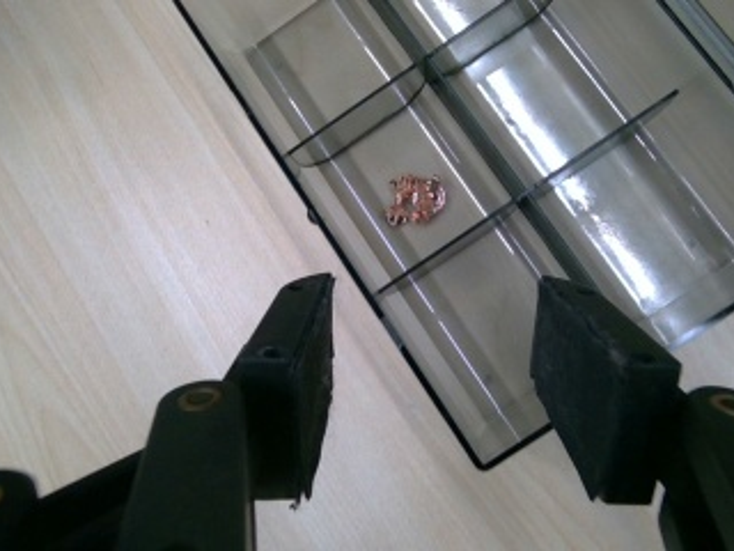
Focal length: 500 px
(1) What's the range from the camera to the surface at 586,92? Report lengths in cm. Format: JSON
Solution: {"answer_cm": 19}
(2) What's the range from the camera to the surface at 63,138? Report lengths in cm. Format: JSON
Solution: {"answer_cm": 22}
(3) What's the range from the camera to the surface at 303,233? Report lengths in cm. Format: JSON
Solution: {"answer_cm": 20}
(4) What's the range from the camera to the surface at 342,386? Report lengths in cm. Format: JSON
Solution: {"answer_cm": 19}
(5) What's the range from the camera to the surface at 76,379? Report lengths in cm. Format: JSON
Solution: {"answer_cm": 21}
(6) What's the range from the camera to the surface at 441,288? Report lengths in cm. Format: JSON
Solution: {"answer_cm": 19}
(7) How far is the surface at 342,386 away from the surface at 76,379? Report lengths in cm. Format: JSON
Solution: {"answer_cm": 11}
